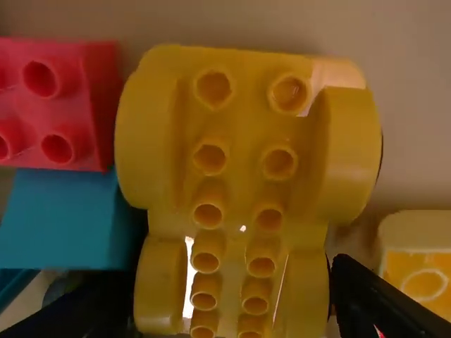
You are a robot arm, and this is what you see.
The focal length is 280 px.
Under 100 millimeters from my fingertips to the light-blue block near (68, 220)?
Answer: Yes
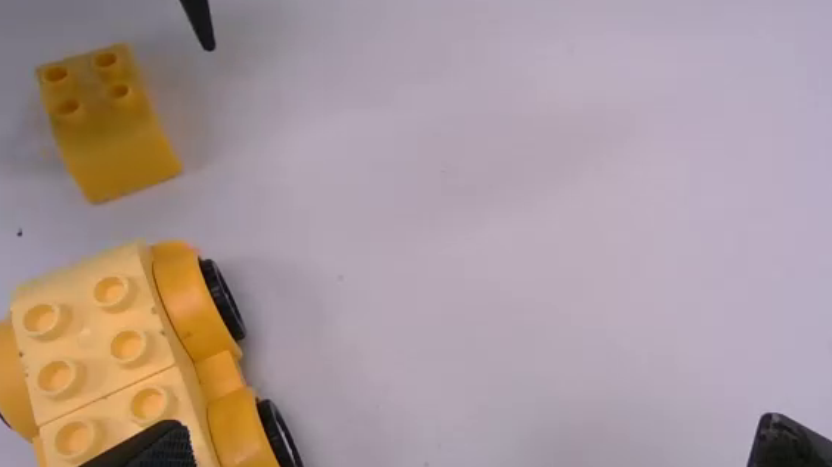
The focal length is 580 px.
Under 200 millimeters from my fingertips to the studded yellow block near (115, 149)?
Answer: Yes
